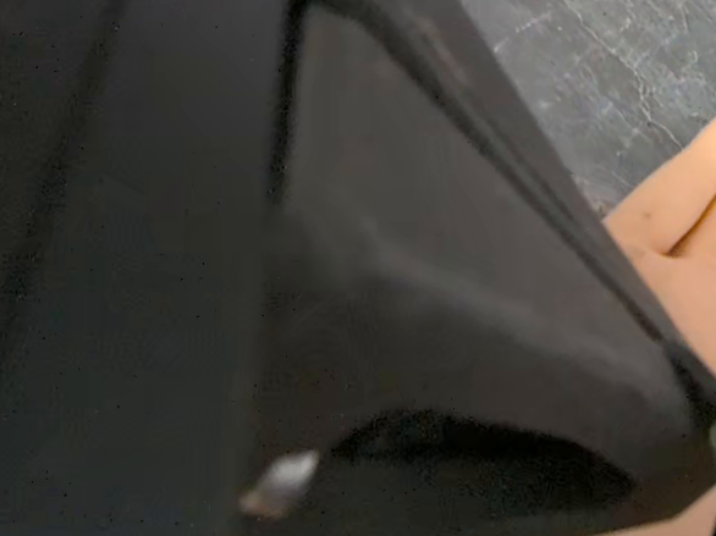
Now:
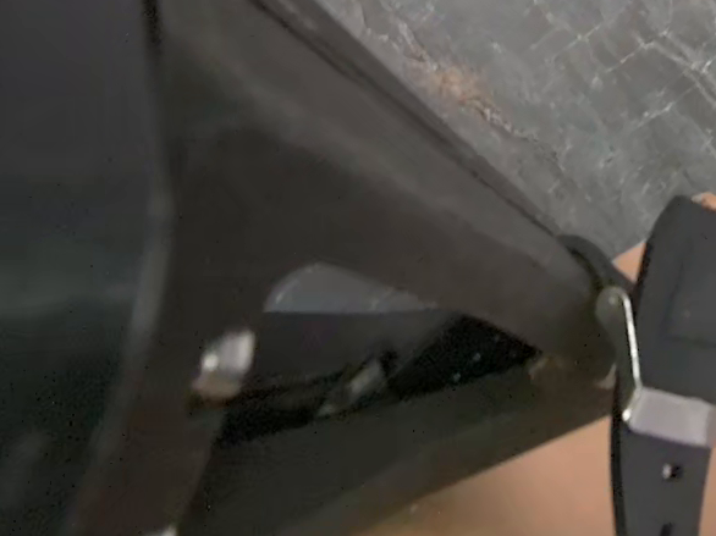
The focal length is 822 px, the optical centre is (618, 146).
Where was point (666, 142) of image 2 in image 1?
out of view
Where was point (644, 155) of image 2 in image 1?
out of view
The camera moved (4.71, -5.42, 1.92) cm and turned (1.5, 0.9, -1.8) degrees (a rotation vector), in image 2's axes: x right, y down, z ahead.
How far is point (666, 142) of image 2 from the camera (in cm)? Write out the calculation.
Same point in image 1: out of view, so can't triangulate
Depth: about 27.1 cm
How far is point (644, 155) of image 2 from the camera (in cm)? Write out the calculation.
Same point in image 1: out of view, so can't triangulate
Depth: about 26.4 cm
